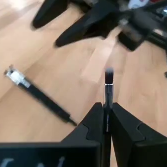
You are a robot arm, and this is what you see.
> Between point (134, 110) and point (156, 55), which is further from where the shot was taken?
Probably point (156, 55).
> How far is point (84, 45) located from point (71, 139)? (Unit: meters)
0.391 m or so.
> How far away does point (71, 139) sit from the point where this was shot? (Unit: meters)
Around 0.062 m.
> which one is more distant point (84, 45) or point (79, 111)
Farther: point (84, 45)
